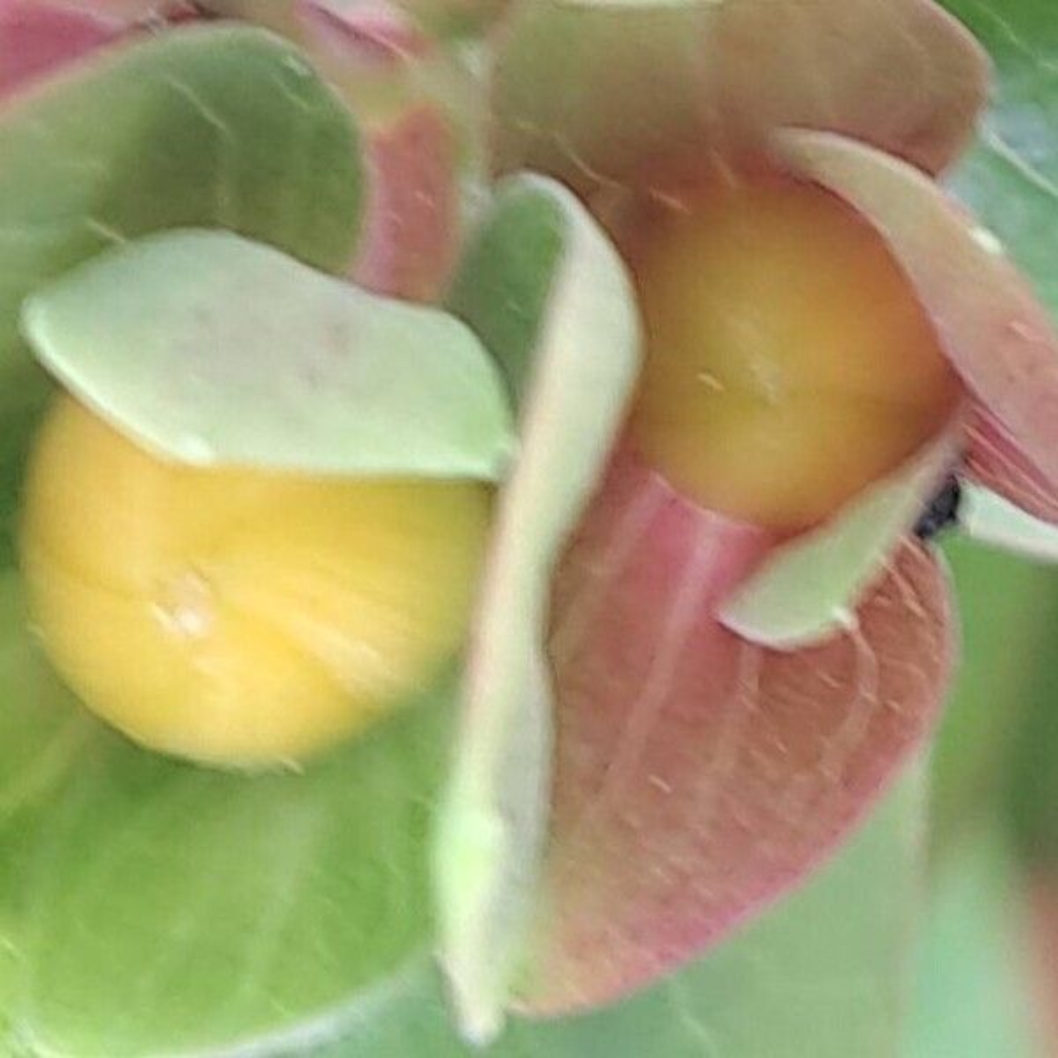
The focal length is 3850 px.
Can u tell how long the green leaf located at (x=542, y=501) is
It's 0.011 m long.

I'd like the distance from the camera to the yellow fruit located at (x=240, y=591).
That's 0.056 m.

